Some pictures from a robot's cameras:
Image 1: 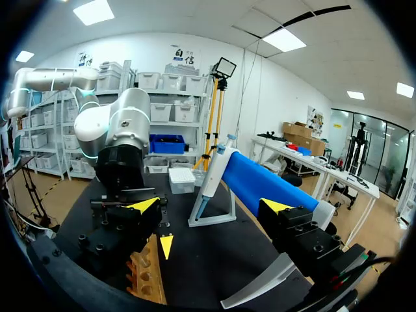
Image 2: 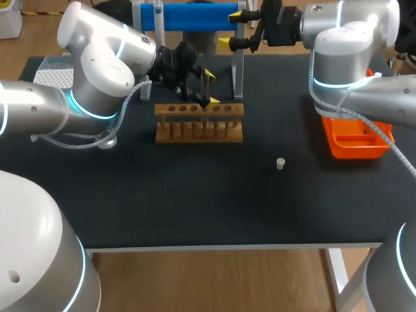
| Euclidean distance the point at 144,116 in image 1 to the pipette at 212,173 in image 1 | 19.1cm |
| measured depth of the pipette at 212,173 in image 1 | 28.5cm |
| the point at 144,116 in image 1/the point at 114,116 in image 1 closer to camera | the point at 114,116 in image 1 |
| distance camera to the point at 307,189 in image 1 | 214.2cm |
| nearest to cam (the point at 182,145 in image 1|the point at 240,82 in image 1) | the point at 182,145 in image 1 |
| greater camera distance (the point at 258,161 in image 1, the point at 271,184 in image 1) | the point at 258,161 in image 1 |
